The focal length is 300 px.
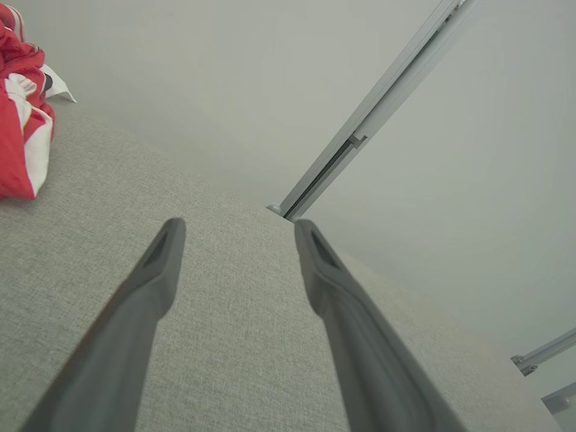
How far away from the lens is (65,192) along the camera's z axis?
231 mm

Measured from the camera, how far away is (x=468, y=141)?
0.710m

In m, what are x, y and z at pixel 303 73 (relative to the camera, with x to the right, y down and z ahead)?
(0.033, -0.299, 0.613)

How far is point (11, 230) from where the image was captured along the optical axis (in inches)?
7.06

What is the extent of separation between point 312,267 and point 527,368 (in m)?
1.370

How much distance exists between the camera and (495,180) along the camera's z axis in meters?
0.762

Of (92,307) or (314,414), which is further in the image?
(314,414)

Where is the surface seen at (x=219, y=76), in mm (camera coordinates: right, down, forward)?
(-144, -298, 602)

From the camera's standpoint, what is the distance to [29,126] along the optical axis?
0.674ft

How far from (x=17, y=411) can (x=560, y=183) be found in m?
1.041

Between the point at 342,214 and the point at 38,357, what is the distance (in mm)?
725

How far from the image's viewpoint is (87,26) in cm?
52.9

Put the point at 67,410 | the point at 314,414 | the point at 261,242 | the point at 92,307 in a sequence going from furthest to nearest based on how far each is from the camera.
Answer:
the point at 261,242 > the point at 314,414 > the point at 92,307 > the point at 67,410

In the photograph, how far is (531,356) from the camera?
3.491ft

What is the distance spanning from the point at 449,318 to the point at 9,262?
2.088 ft

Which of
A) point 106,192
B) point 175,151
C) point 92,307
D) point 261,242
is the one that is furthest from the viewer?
point 175,151

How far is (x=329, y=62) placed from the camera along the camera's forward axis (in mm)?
606

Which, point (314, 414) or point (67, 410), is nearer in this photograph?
point (67, 410)

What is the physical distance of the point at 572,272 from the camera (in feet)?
3.005

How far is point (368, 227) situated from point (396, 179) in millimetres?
149

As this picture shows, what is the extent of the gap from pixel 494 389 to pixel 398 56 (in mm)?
600

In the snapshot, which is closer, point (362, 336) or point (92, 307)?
point (362, 336)

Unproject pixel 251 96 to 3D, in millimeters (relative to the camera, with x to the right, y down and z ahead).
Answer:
(-79, -262, 628)
